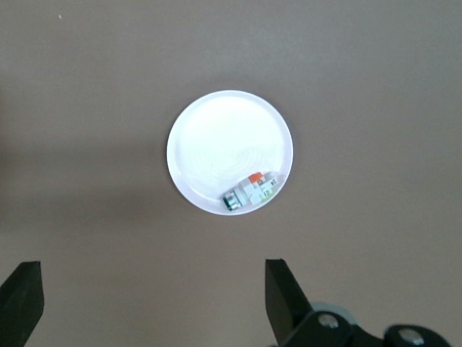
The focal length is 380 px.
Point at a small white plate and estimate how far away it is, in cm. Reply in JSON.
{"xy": [230, 135], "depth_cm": 56.5}
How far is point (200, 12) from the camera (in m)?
0.55
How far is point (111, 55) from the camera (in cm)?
56.2
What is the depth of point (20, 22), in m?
0.56
